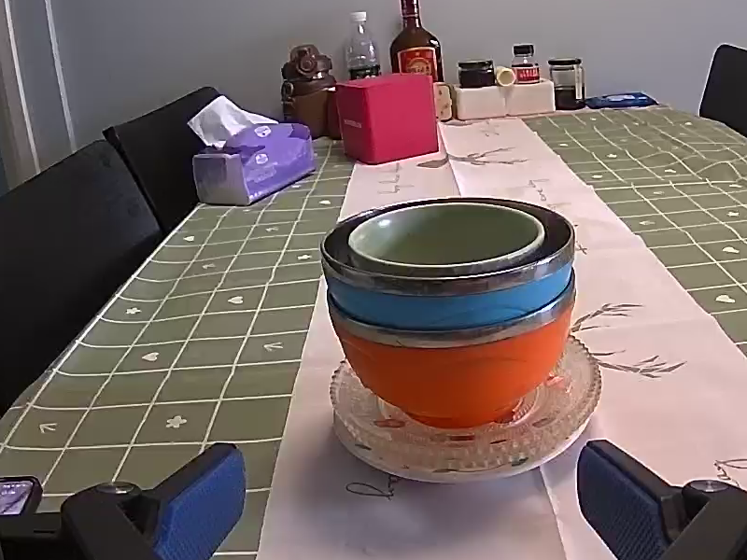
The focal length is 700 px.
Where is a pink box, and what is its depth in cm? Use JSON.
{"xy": [388, 118], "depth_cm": 101.8}
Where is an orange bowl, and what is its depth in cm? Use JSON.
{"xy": [472, 383], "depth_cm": 33.0}
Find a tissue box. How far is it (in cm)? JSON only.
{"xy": [259, 160], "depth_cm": 90.5}
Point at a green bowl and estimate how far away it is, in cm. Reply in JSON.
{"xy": [435, 235], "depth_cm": 38.0}
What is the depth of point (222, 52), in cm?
134.9
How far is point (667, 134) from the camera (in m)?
1.05
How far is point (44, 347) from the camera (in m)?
0.53
